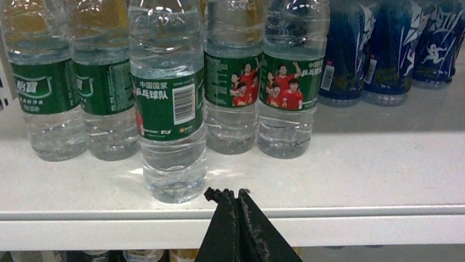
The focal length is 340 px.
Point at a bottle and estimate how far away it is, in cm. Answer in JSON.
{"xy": [33, 19], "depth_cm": 31.3}
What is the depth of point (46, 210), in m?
0.31
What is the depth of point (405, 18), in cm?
44.4
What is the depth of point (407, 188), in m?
0.34
